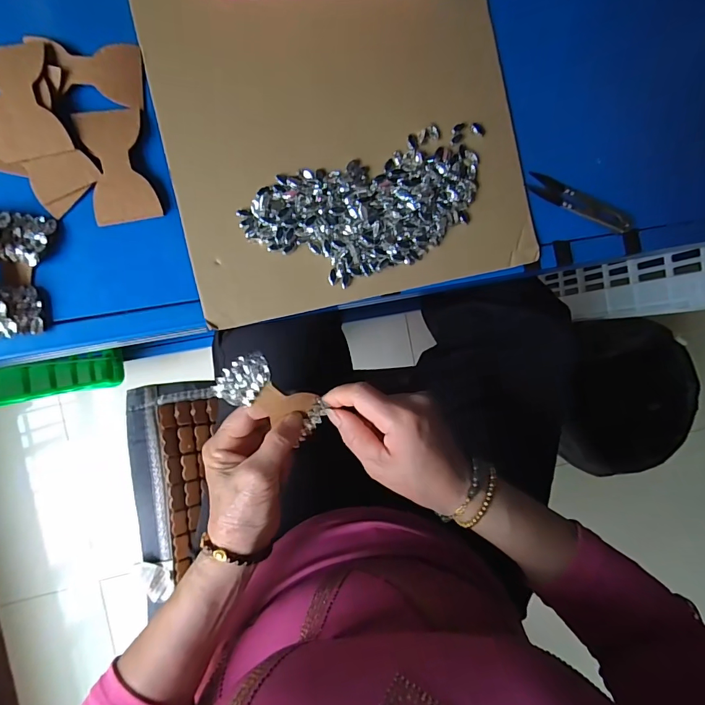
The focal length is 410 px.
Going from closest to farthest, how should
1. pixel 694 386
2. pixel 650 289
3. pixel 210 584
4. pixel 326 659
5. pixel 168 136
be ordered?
pixel 326 659, pixel 210 584, pixel 168 136, pixel 650 289, pixel 694 386

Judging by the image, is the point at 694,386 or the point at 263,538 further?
the point at 694,386

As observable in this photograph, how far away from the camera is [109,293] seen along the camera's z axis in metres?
0.319

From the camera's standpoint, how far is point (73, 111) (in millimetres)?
305

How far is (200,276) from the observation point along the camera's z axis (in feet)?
1.064

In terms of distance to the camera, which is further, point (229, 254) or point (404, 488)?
point (229, 254)

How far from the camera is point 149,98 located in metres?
0.318

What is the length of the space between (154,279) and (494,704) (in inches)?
13.45

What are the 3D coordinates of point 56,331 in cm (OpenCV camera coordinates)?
(-22.7, -1.6, 31.4)

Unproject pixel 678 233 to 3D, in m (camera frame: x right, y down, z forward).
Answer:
(0.458, -0.168, 0.576)

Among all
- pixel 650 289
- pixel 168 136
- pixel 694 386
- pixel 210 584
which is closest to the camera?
pixel 210 584

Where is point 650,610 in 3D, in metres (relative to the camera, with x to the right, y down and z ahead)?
(0.208, 0.180, 0.286)

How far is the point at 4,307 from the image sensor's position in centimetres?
29.1

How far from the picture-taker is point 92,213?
0.311 meters

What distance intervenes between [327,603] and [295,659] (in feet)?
0.293

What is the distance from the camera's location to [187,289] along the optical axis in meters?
0.323

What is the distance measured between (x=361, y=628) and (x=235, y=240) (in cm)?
29.9

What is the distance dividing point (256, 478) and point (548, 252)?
313mm

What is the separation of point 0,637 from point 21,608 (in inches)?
2.27

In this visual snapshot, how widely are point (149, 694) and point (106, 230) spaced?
32.6 cm

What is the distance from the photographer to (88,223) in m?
0.312

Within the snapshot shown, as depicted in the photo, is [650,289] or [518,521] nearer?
[518,521]

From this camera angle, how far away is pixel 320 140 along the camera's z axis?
340 millimetres
